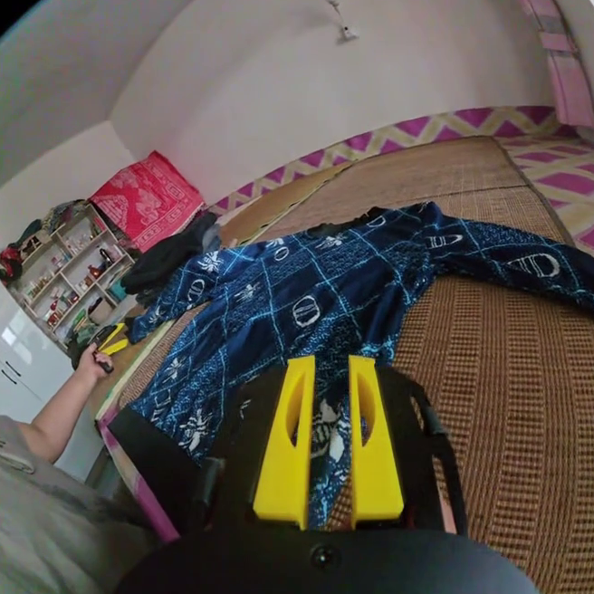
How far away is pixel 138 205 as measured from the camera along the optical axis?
2384 mm

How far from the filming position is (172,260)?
74.4cm

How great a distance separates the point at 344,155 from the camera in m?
1.798

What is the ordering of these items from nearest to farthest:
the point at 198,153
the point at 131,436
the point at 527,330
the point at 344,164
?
the point at 527,330
the point at 131,436
the point at 344,164
the point at 198,153

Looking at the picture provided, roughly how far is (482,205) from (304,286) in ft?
1.417

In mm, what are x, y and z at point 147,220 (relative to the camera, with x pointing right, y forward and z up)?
(-1529, 2418, 842)

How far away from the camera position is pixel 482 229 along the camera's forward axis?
0.373 meters

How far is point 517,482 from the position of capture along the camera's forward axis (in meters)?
0.110

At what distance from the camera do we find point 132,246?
2376 mm

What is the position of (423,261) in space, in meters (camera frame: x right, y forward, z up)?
(0.191, 0.369, 0.062)

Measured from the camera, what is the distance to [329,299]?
41.4 cm

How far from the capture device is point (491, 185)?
54.4 cm

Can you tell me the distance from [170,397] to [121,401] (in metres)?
0.260

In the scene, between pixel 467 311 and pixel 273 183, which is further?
pixel 273 183

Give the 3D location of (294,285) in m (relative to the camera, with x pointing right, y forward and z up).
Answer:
(-0.005, 0.513, 0.023)

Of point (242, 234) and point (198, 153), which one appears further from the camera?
point (198, 153)

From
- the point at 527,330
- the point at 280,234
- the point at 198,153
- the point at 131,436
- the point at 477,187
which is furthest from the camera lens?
the point at 198,153

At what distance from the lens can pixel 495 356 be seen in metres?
0.208

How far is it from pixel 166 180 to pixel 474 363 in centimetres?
318.6

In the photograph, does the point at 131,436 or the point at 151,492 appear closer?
the point at 151,492

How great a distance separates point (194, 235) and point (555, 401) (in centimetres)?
87.6

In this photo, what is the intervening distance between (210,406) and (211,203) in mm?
2847

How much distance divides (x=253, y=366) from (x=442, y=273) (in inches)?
12.71
